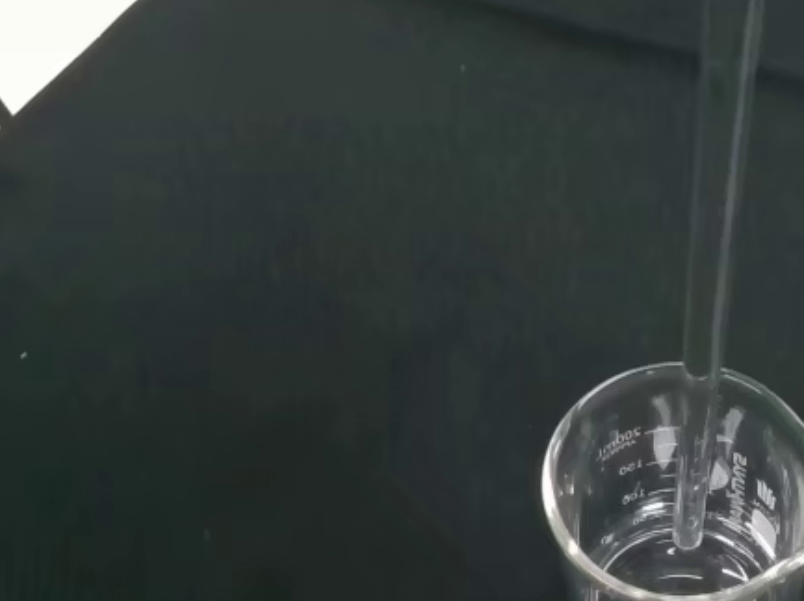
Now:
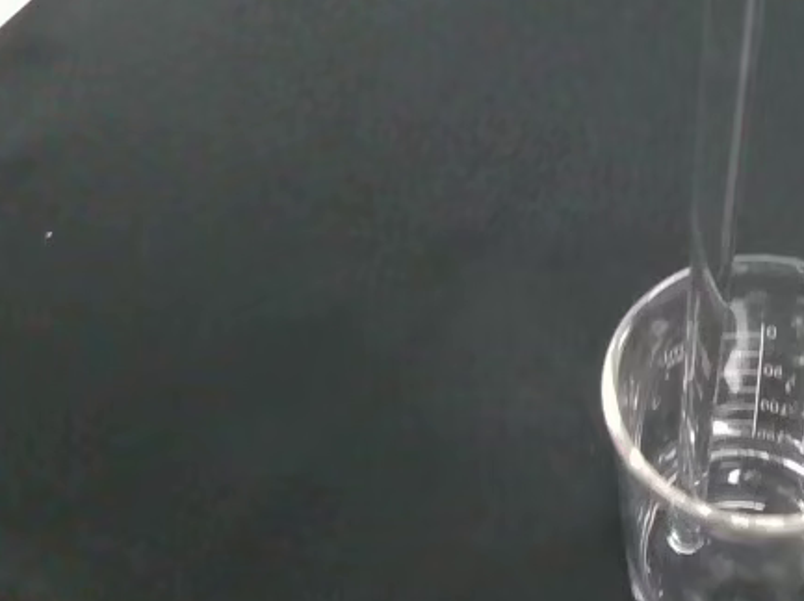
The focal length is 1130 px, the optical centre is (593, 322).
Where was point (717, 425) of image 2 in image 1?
[651, 508]
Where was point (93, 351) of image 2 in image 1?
[77, 464]
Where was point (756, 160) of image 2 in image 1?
[684, 258]
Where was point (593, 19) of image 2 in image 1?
[531, 133]
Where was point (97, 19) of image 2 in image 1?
[70, 149]
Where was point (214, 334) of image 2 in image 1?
[189, 443]
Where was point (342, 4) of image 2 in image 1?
[300, 127]
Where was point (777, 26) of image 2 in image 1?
[698, 135]
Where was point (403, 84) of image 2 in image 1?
[359, 200]
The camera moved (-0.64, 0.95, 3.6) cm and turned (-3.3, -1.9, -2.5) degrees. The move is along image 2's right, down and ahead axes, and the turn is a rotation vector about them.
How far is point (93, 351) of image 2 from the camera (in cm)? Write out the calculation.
Same point in image 1: (77, 464)
Lens distortion: small
Corrected for the turn = (77, 464) rotated by (3.3, 1.9, 2.5) degrees = (120, 375)
Shift in x = 120 - 93 = 27 px
Pixels from centre = 120 - 593 = -473 px
Depth = (focal length × move right - pixels from centre × move ahead) / shift = (1130 × (-0.64) - (-473) × 3.6) / 27 = (-723.2 - (-1702.8)) / 27 = 979.6 / 27 = 36.3 cm
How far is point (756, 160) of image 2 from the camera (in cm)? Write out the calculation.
Same point in image 1: (684, 258)
Lens distortion: small
Corrected for the turn = (684, 258) rotated by (3.3, 1.9, 2.5) degrees = (727, 197)
Shift in y = 197 - 160 = 37 px
Pixels from centre = 197 - 322 = -125 px
Depth = (focal length × move down - pixels from centre × move ahead) / shift = (1130 × 0.95 - (-125) × 3.6) / 37 = (1073.5 - (-450)) / 37 = 1523.5 / 37 = 41.2 cm
